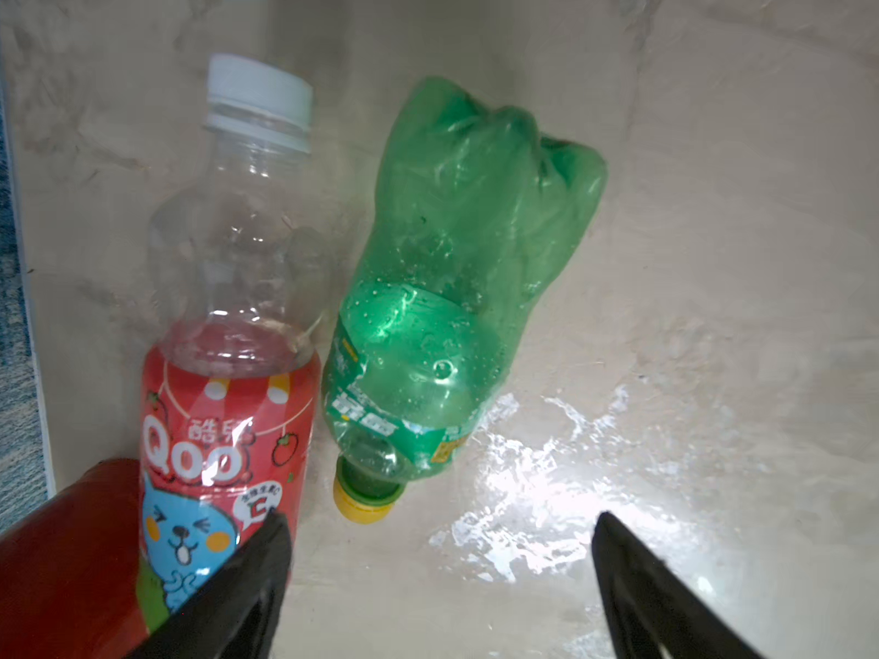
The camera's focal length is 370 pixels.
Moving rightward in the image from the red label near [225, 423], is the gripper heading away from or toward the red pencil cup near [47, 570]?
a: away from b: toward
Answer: a
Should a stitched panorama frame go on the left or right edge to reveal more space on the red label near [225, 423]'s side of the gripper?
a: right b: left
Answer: b
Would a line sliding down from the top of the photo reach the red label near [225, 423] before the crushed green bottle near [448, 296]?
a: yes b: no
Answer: b
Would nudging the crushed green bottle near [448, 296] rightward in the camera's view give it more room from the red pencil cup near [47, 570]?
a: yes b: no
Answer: a
